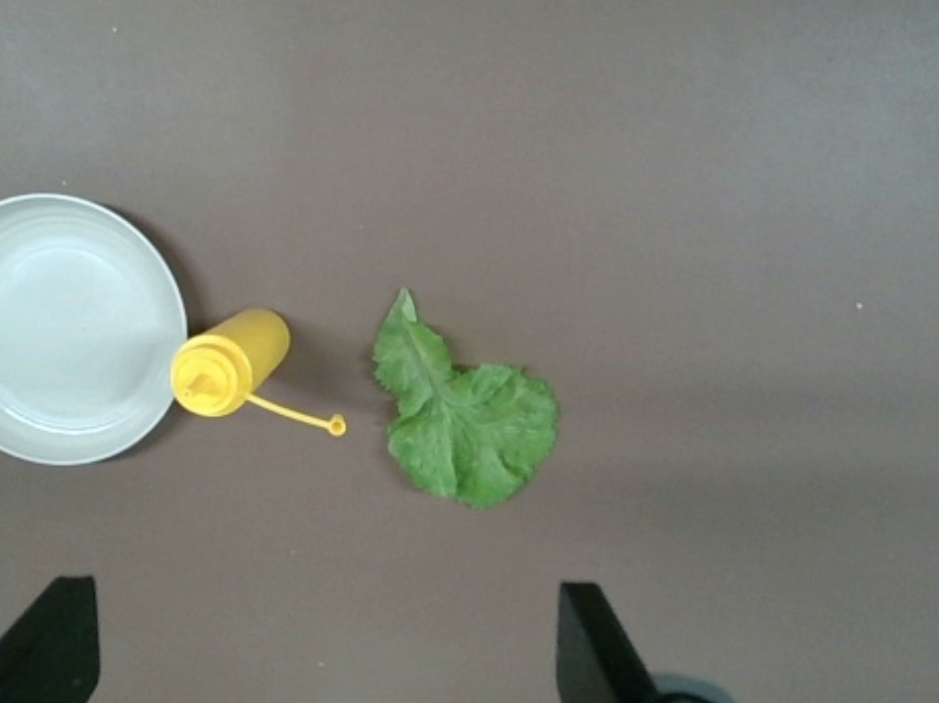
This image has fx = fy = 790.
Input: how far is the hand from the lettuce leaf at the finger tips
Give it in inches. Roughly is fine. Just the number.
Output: 16
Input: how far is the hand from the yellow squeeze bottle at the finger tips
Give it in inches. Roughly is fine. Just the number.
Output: 11
